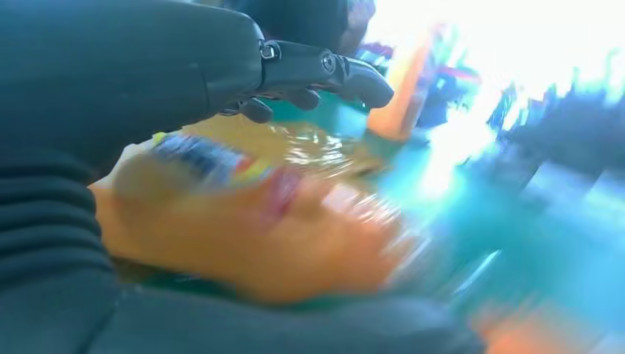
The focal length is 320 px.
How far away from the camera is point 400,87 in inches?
19.82

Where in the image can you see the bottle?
[250,237]
